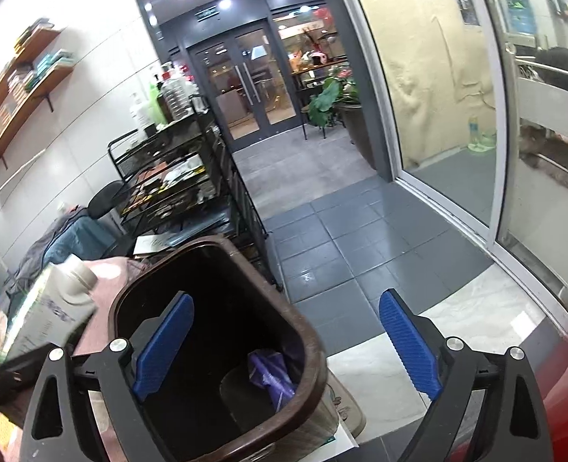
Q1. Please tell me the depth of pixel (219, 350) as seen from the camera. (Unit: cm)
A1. ~44.3 centimeters

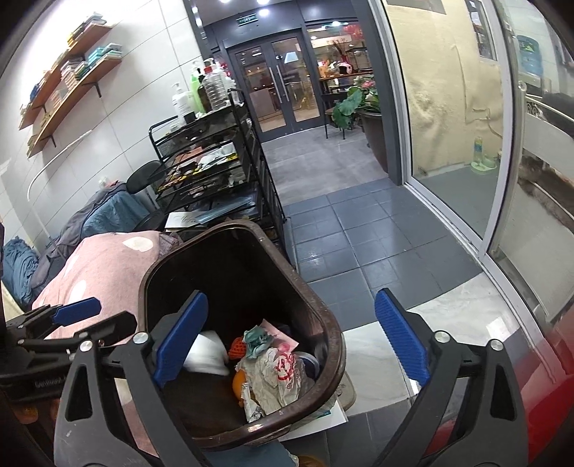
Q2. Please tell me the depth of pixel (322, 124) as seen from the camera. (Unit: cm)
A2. ~395.5 centimeters

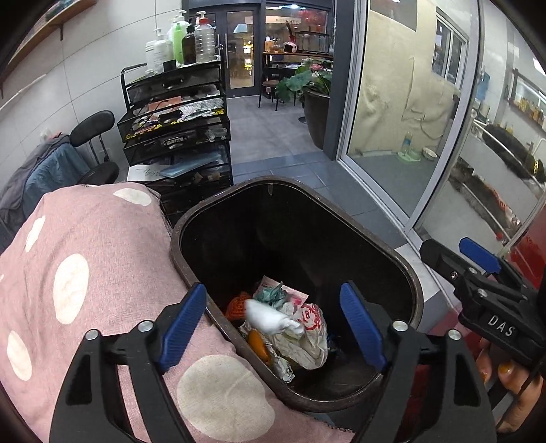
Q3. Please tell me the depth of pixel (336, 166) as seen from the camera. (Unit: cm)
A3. ~155.6 centimeters

